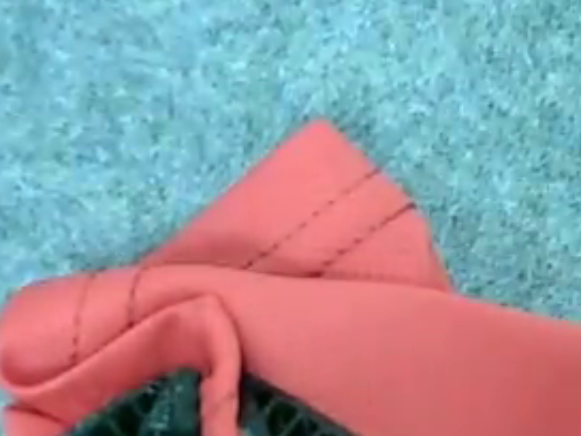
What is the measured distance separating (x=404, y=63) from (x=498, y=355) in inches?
1.78

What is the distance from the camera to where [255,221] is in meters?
0.136

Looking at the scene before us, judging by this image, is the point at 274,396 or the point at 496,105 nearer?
the point at 274,396

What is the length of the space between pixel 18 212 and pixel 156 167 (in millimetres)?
20

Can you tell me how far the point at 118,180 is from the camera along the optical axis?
138 millimetres

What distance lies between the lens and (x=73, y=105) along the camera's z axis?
0.137 meters

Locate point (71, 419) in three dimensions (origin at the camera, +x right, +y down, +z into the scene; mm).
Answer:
(-29, 27, 129)

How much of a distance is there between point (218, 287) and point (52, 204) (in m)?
0.027

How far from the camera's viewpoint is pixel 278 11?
143mm

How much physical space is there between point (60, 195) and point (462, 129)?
60 millimetres

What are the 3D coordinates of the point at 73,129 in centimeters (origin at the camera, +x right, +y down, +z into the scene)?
(-3.1, -1.3, 13.7)

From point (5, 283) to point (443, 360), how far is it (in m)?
0.062

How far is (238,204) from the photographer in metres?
0.137

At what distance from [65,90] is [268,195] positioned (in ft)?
0.106

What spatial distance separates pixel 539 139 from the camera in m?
0.150

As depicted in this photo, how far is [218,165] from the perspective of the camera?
140 millimetres

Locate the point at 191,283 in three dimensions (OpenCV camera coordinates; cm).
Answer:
(-1.3, 0.9, 12.9)

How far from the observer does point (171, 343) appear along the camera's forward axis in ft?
0.418

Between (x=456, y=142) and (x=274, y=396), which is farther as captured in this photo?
(x=456, y=142)

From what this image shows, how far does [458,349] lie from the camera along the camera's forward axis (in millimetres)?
136

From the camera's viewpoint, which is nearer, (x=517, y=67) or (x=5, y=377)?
(x=5, y=377)
